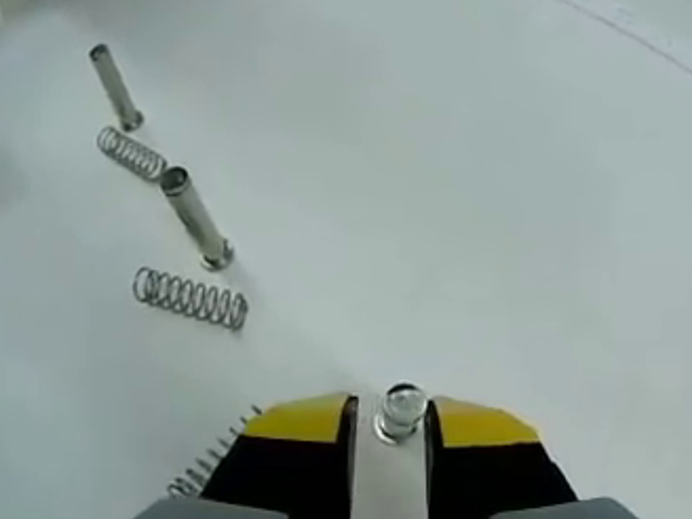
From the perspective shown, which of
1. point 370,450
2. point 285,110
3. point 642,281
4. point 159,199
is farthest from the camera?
point 285,110

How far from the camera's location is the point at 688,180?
213mm

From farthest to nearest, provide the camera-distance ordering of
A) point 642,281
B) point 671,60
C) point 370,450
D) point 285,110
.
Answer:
point 671,60 > point 285,110 > point 642,281 > point 370,450

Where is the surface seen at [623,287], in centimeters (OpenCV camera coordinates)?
(13.2, 1.7, 18.5)

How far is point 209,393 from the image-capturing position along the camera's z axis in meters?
0.174

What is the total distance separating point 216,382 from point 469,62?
9.47 inches

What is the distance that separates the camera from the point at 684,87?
10.01 inches

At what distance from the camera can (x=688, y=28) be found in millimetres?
299

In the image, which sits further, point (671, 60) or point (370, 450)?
point (671, 60)

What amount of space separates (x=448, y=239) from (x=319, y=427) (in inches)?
5.08

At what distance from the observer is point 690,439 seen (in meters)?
0.147

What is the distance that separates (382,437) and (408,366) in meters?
0.031

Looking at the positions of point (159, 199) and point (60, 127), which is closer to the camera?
point (159, 199)

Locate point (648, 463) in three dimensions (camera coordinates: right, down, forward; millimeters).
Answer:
(126, 93, 146)

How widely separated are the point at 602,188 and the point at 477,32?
150 mm

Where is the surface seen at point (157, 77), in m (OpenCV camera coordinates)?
(-0.133, -0.121, 0.270)

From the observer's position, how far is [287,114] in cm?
24.4

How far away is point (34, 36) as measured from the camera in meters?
0.322

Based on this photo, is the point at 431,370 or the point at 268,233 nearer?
the point at 431,370

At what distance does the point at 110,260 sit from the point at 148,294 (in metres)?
0.032

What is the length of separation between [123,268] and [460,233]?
0.165 meters

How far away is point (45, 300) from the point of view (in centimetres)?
19.4

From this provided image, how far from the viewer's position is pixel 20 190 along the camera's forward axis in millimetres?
229
